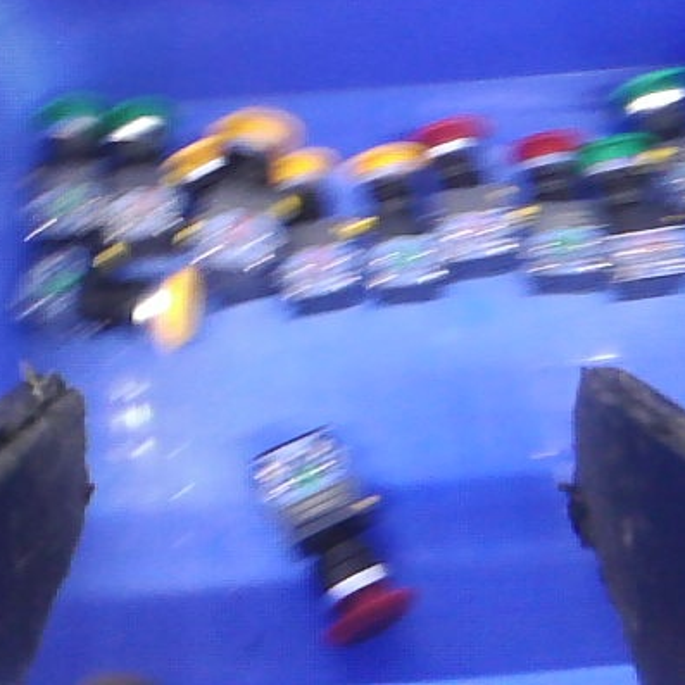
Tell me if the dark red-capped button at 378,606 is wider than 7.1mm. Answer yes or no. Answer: Yes
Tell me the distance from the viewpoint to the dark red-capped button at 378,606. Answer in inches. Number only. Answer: 13
